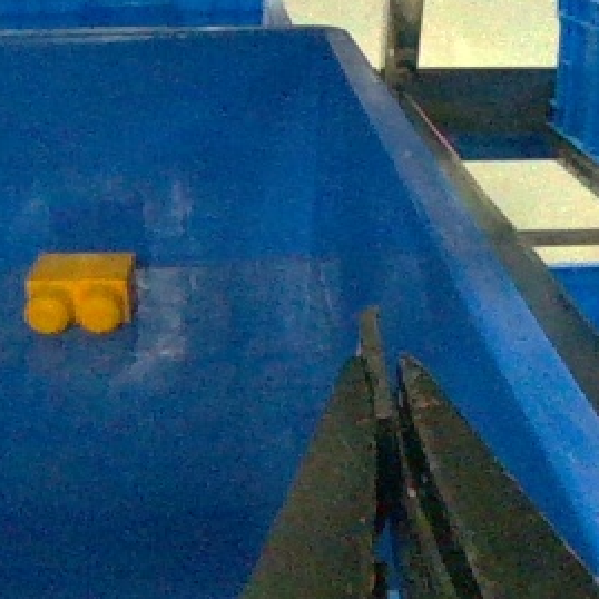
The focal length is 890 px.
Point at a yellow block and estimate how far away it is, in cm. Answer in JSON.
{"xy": [81, 292], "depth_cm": 55.6}
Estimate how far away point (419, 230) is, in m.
0.32
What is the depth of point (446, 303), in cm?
28.4
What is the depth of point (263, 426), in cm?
48.1
